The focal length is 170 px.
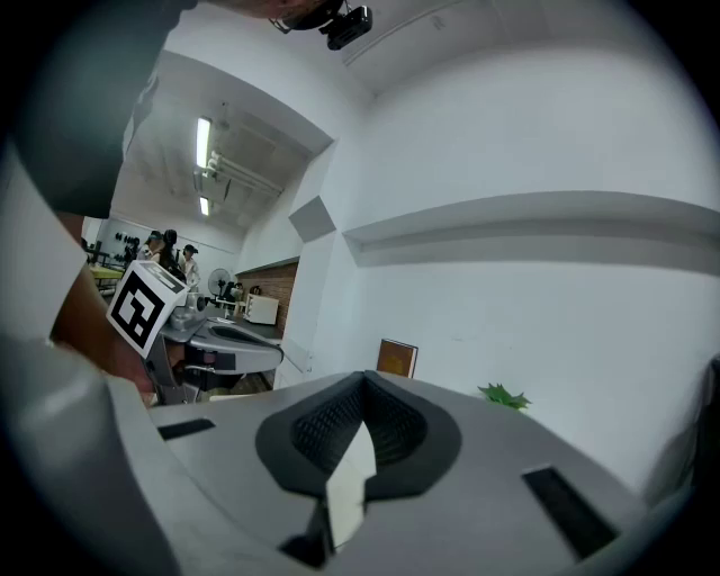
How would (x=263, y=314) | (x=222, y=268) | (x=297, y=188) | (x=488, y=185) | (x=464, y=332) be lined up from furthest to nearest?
1. (x=222, y=268)
2. (x=297, y=188)
3. (x=263, y=314)
4. (x=464, y=332)
5. (x=488, y=185)

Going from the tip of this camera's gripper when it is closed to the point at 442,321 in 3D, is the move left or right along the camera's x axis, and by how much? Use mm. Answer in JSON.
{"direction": "right", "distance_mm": 306}

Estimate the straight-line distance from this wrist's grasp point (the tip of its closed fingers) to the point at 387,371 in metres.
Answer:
0.641

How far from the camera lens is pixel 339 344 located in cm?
91.3

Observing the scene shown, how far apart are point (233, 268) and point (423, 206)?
19.308 feet

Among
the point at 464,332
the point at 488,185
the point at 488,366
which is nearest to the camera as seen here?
the point at 488,185

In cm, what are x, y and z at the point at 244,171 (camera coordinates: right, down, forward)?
(-199.9, -195.0, 216.7)

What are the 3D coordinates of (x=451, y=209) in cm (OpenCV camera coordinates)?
(31.2, -27.8, 53.5)

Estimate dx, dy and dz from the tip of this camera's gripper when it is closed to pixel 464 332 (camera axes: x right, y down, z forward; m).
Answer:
(0.362, 0.106, 0.436)

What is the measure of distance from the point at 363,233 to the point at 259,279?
99.75 inches

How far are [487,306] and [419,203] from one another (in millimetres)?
454

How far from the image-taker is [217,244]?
416.5 centimetres

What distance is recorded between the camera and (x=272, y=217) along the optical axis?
2492 millimetres

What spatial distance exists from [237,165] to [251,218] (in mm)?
2391

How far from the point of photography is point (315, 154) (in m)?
1.104

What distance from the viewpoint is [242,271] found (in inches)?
136.62

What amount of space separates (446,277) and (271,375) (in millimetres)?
1920

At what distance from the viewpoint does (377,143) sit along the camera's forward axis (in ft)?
2.961

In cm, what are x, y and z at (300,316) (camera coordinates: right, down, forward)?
(-37.0, 17.0, 95.4)

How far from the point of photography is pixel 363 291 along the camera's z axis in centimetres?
92.0

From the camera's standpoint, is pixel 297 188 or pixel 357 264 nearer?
pixel 357 264

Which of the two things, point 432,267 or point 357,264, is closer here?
point 432,267

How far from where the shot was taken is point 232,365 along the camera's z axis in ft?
0.449

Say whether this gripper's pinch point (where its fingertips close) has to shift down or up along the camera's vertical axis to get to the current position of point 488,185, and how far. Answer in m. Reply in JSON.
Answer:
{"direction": "up", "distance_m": 0.382}

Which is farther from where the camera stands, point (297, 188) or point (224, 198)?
point (224, 198)

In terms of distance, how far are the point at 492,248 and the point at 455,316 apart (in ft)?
0.952

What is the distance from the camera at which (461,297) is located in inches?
22.63
